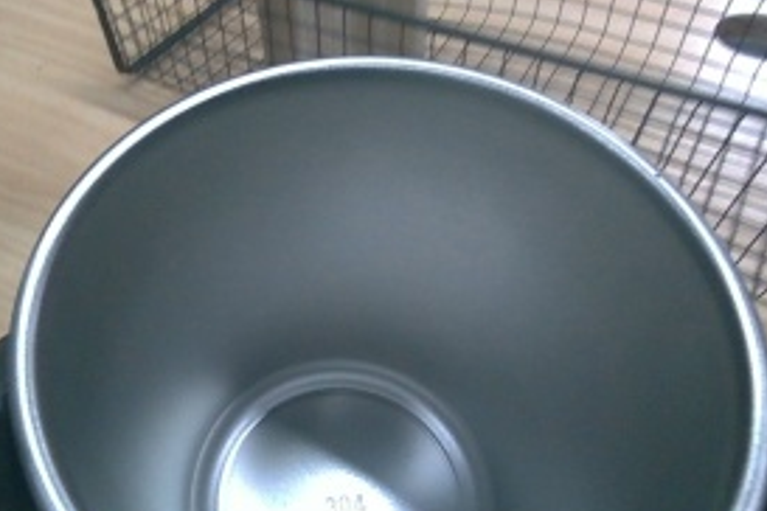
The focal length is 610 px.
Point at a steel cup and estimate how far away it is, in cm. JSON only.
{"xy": [391, 360], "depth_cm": 11.2}
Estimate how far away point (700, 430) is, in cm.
7.0
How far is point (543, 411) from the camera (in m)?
0.09
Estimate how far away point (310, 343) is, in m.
0.11
